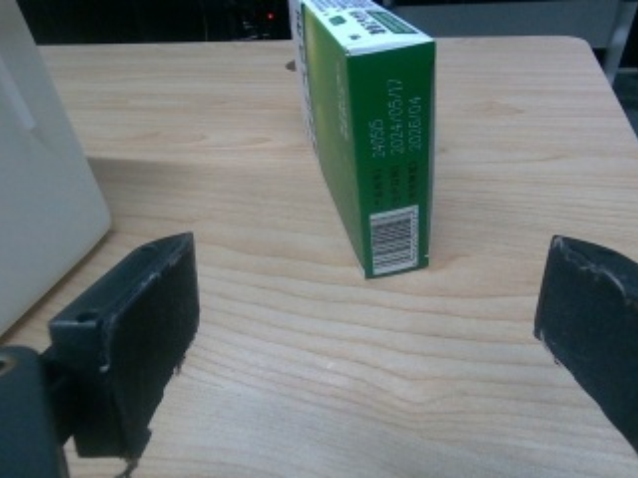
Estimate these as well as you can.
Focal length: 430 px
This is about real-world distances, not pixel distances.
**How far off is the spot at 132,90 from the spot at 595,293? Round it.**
43 cm

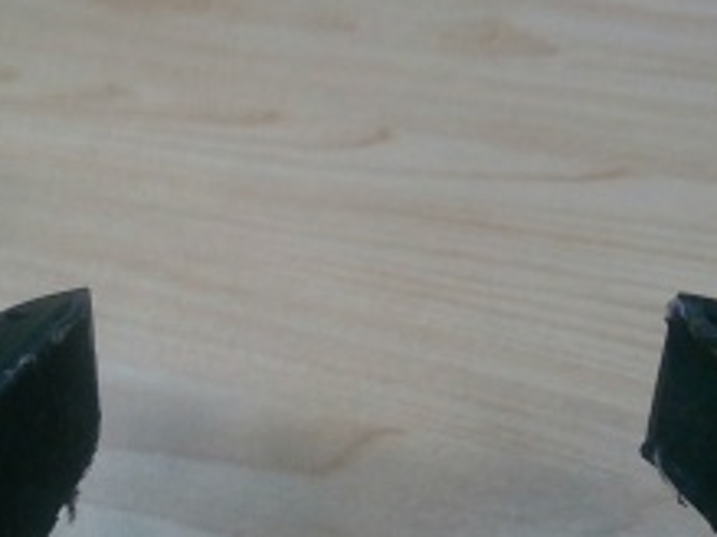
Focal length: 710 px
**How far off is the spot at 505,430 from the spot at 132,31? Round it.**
18 cm

